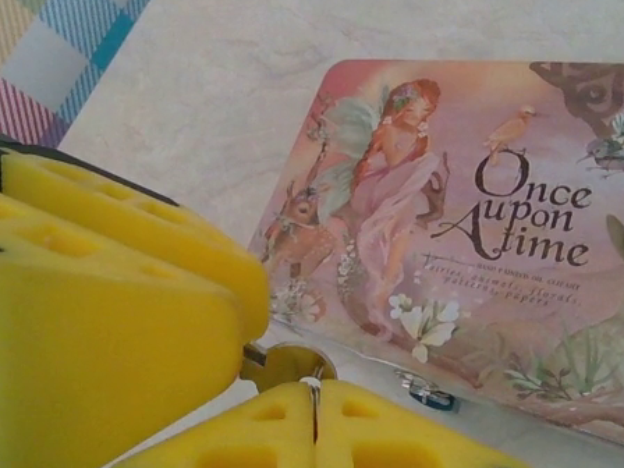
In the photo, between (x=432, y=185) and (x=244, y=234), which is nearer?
(x=432, y=185)

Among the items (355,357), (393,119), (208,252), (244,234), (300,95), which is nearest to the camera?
(208,252)

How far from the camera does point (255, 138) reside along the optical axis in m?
0.497

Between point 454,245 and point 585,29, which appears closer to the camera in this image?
point 454,245

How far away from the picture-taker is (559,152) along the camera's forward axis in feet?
0.884

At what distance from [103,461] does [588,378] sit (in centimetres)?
21.0

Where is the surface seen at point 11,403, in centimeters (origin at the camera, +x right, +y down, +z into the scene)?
(-3.5, 2.0, 6.4)

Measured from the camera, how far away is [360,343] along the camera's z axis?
0.279 m

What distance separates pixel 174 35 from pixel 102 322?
626 millimetres

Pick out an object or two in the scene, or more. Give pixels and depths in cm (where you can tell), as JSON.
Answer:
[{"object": "tiny bluish padlock", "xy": [431, 393]}, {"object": "pink illustrated tin", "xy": [523, 247], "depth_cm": 26.1}, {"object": "small brassy key", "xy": [282, 365], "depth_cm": 10.5}]

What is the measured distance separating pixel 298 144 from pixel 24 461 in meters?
0.297

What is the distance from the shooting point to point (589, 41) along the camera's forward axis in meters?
0.379

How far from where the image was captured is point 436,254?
279 mm

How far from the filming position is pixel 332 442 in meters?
0.072

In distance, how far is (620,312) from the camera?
0.231 metres

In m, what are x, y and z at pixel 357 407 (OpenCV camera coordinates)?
(0.007, 0.026, 0.084)

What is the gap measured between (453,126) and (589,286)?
11.3 cm

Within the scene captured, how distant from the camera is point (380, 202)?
0.305 m
